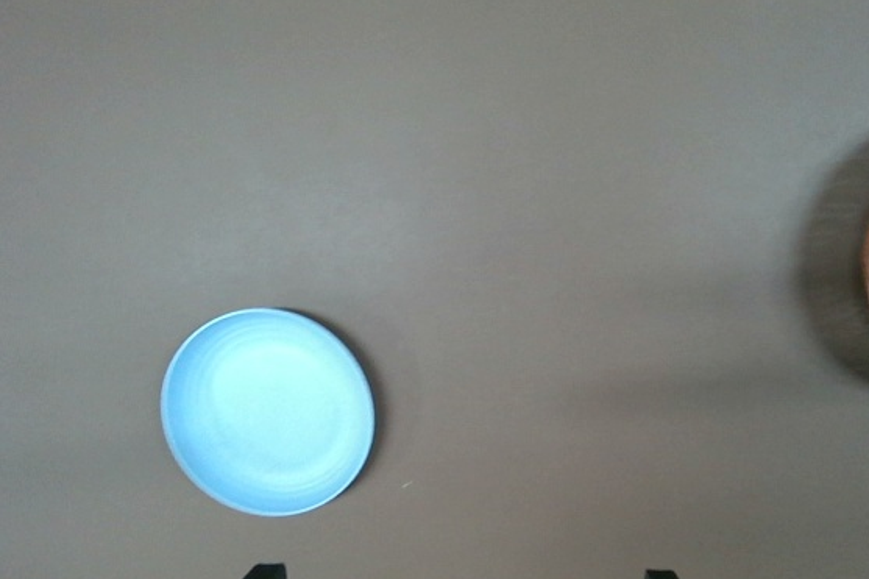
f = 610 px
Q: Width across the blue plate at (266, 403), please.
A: Approximately 20.1 cm.
